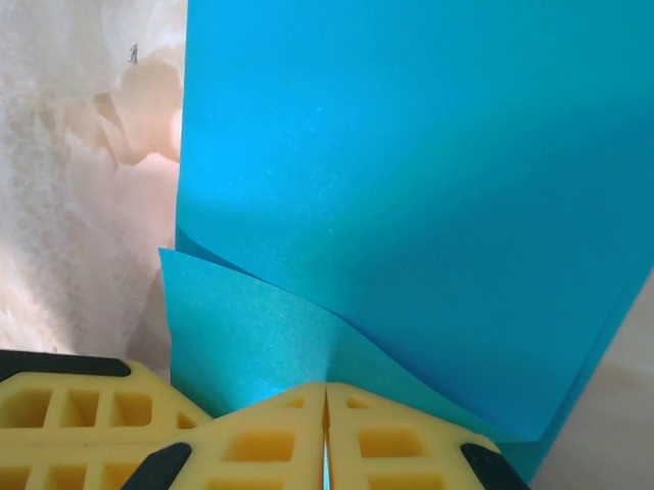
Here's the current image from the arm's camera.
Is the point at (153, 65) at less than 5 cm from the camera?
No.
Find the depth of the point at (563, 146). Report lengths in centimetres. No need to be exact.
6 cm.
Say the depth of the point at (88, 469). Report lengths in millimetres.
84 mm.
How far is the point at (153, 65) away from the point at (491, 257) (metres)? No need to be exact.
0.09 m.
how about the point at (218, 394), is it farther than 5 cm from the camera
Yes.
